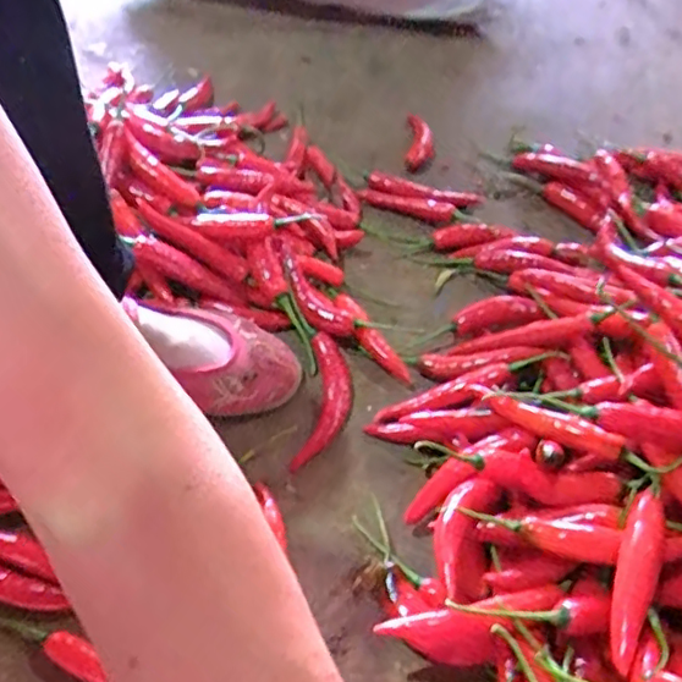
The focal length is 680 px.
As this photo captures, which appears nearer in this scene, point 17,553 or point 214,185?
point 17,553

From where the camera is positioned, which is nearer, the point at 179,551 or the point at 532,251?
the point at 179,551

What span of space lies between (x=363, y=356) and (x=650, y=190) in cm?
36.8

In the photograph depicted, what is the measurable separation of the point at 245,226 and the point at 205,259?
0.05m

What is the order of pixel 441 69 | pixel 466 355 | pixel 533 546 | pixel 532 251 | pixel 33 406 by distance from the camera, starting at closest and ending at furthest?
1. pixel 33 406
2. pixel 533 546
3. pixel 466 355
4. pixel 532 251
5. pixel 441 69

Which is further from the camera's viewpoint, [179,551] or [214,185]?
[214,185]

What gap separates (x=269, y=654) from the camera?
19.7 centimetres

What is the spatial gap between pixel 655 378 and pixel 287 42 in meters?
0.69

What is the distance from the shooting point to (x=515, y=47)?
3.119ft

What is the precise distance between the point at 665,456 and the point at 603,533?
2.58 inches

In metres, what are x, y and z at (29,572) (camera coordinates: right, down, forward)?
(-0.207, 0.154, 0.454)

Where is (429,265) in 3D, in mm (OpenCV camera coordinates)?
(86, -73, 663)

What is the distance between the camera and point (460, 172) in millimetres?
775

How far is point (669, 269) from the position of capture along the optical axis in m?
0.55

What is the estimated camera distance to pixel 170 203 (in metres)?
0.63

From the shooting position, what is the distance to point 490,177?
754 millimetres

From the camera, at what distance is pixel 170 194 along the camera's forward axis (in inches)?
24.86

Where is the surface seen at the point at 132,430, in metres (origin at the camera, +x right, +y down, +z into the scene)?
(-0.064, 0.027, 0.208)

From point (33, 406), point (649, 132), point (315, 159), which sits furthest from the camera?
point (649, 132)

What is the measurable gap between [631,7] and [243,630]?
1.14 m

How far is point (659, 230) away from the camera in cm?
69.1

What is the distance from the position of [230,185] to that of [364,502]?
1.124 ft

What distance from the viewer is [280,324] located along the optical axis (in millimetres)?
603
